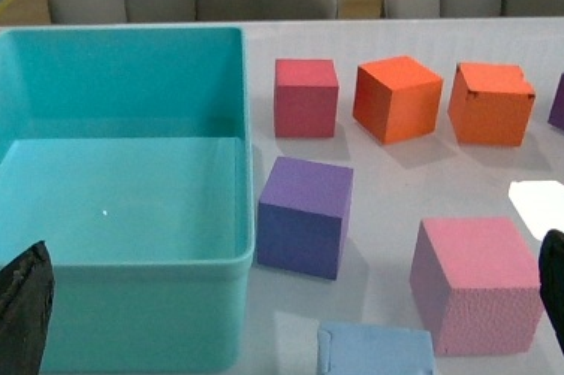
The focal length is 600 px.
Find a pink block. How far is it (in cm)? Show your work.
Position in the image: (473, 281)
Opposite edges: (476, 218), (476, 354)
Size in pixels = 354 - 218 = 136 px
Actual size: about 8.4 cm
Depth = focal length * actual size / size in pixels = 600 * 8.4 / 136 = 37.1 cm
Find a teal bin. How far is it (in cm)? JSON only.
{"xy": [92, 141], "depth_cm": 59.4}
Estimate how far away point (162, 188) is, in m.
0.528
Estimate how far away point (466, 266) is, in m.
0.353
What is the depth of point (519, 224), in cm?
48.6
